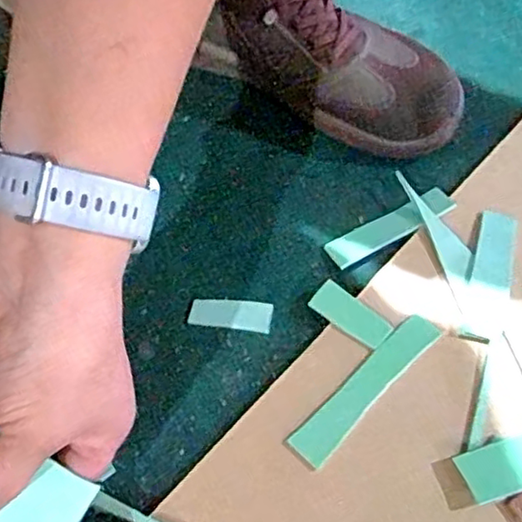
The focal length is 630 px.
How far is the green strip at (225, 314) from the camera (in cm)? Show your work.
Endpoints: (189, 309), (272, 319)
Physical size: about 5.0 cm
Apparent size = sqrt((272 - 189)^2 + (319 - 309)^2) = 84 px
Depth = focal length * physical size / apparent size = 630 * 5.0 / 84 = 37.5 cm
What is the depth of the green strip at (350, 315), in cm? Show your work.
Endpoints: (316, 291), (384, 340)
Physical size: about 4.9 cm
Apparent size = sqrt((384 - 316)^2 + (340 - 291)^2) = 84 px
Depth = focal length * physical size / apparent size = 630 * 4.9 / 84 = 36.8 cm
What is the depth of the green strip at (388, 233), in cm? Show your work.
Endpoints: (330, 259), (448, 196)
Physical size: about 8.6 cm
Apparent size = sqrt((448 - 330)^2 + (259 - 196)^2) = 134 px
Depth = focal length * physical size / apparent size = 630 * 8.6 / 134 = 40.4 cm
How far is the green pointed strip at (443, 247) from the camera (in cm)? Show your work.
Endpoints: (397, 170), (464, 314)
Physical size: about 10.0 cm
Apparent size = sqrt((464 - 397)^2 + (314 - 170)^2) = 159 px
Depth = focal length * physical size / apparent size = 630 * 10.0 / 159 = 39.6 cm
